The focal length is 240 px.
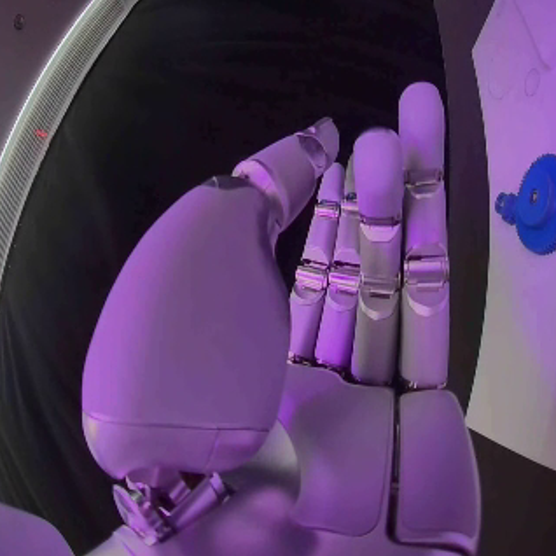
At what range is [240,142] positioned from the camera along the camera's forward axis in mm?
611

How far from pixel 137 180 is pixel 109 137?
0.260 meters

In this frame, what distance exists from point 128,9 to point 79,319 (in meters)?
1.338

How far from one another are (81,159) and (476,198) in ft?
3.912

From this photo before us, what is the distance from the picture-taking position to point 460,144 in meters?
0.283

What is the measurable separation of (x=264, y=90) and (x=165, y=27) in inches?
25.23

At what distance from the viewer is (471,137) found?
0.829 feet

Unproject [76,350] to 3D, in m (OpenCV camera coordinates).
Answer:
(-0.680, 0.232, 0.636)

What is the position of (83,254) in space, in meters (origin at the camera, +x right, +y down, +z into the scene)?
(-0.674, -0.038, 0.661)

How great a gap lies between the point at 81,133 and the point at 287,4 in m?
0.971

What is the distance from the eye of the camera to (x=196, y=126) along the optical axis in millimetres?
639

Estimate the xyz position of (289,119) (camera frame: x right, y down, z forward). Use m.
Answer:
(0.034, -0.348, 0.597)

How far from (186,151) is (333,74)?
1.594ft

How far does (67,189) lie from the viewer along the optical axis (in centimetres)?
70.4

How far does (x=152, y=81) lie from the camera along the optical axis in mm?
695

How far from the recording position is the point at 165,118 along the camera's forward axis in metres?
0.662

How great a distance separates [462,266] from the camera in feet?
0.864

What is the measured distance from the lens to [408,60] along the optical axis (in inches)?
21.99
